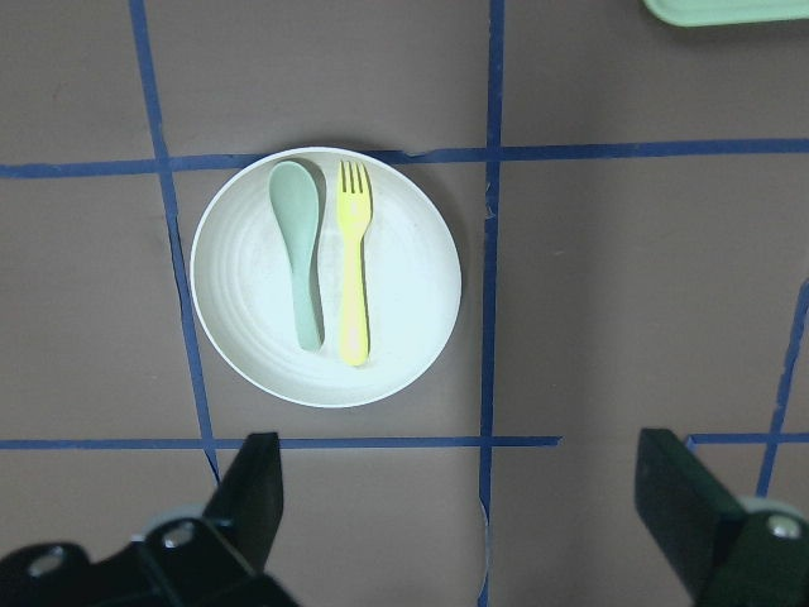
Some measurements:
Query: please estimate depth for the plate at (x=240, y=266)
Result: The plate at (x=240, y=266) sits about 45.1 centimeters away.
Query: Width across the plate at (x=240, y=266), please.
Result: The plate at (x=240, y=266): about 19.8 centimeters.
